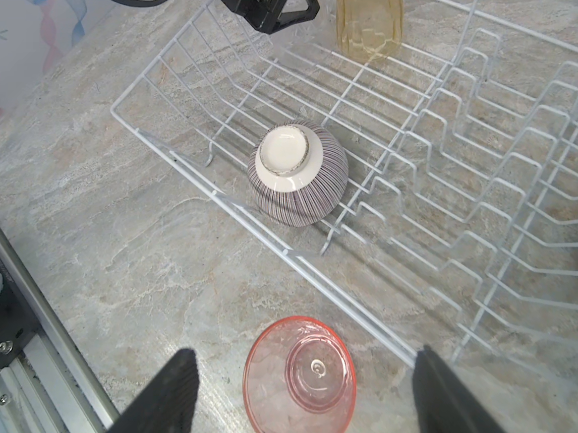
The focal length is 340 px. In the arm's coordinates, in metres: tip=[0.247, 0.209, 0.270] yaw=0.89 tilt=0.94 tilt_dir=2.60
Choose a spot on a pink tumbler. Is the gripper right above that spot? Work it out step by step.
Pink tumbler: at (298, 387)
Where the gripper would land: (353, 356)
Offset right in the image ≈ -0.054 m
Offset up in the image ≈ -0.024 m
Image right, in the arm's axes = (cos(yaw), sin(yaw)) = (cos(0.89), sin(0.89)) = (0.629, 0.777)
Image up, in the arm's axes = (-sin(yaw), cos(yaw)) = (-0.777, 0.629)
Move = offset right × image right + offset up × image up = -0.054 × (0.629, 0.777) + (-0.024) × (-0.777, 0.629) = (-0.015, -0.057) m
Target = tip + move = (0.247, 0.209) + (-0.015, -0.057) = (0.232, 0.152) m
Distance to move = √((-0.015)² + (-0.057)²) = 0.059 m
Lined up (within 0.02 m)? 0.059 ≥ 0.02, so no
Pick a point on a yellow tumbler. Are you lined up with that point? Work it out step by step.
Yellow tumbler: at (369, 4)
Where the gripper would land: (353, 356)
Offset right in the image ≈ 0.045 m
Offset up in the image ≈ 0.310 m
Image right, in the arm's axes = (cos(yaw), sin(yaw)) = (cos(0.89), sin(0.89)) = (0.629, 0.777)
Image up, in the arm's axes = (-sin(yaw), cos(yaw)) = (-0.777, 0.629)
Move = offset right × image right + offset up × image up = 0.045 × (0.629, 0.777) + 0.310 × (-0.777, 0.629) = (-0.213, 0.230) m
Target = tip + move = (0.247, 0.209) + (-0.213, 0.230) = (0.034, 0.439) m
Distance to move = √((-0.213)² + 0.230²) = 0.313 m
Lined up (within 0.02 m)? 0.313 ≥ 0.02, so no
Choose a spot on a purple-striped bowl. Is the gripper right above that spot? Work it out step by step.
Purple-striped bowl: at (296, 173)
Where the gripper would land: (353, 356)
Offset right in the image ≈ -0.039 m
Offset up in the image ≈ 0.145 m
Image right, in the arm's axes = (cos(yaw), sin(yaw)) = (cos(0.89), sin(0.89)) = (0.629, 0.777)
Image up, in the arm's axes = (-sin(yaw), cos(yaw)) = (-0.777, 0.629)
Move = offset right × image right + offset up × image up = -0.039 × (0.629, 0.777) + 0.145 × (-0.777, 0.629) = (-0.137, 0.061) m
Target = tip + move = (0.247, 0.209) + (-0.137, 0.061) = (0.110, 0.270) m
Distance to move = √((-0.137)² + 0.061²) = 0.150 m
Lined up (within 0.02 m)? 0.150 ≥ 0.02, so no
